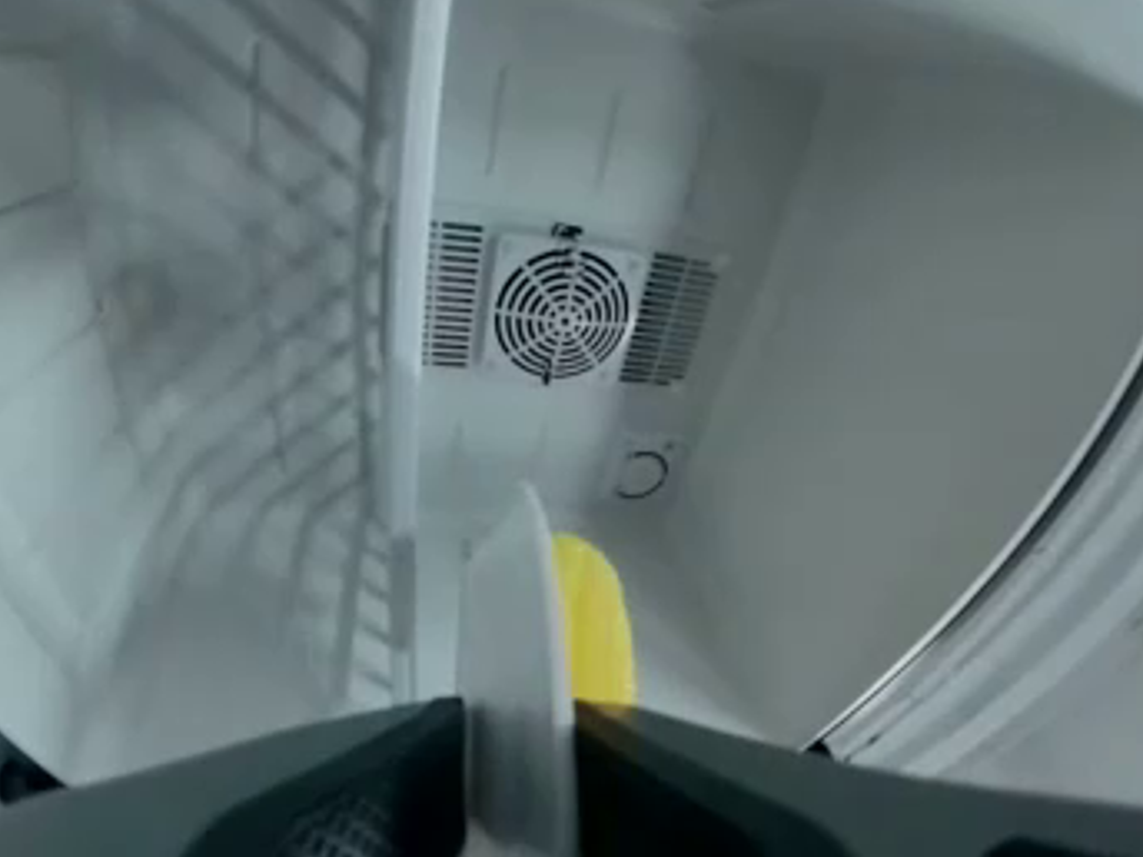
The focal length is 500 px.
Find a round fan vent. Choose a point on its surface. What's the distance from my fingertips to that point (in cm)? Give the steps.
Where the fingertips would meet: pixel (557, 690), depth ≈ 11.0 cm
Round fan vent: pixel (566, 307), depth ≈ 27.5 cm
Ahead = object depth - fingertip depth = 27.5 - 11.0 = 16.5 cm
Right of the fingertips ≈ 1.6 cm
Down from the fingertips ≈ -14.1 cm
Distance = √(ahead² + right² + down²) = √(16.5² + 1.6² + (-14.1)²) = 21.8 cm
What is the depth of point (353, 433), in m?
0.32
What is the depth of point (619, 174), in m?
0.25
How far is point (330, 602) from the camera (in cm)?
30.2
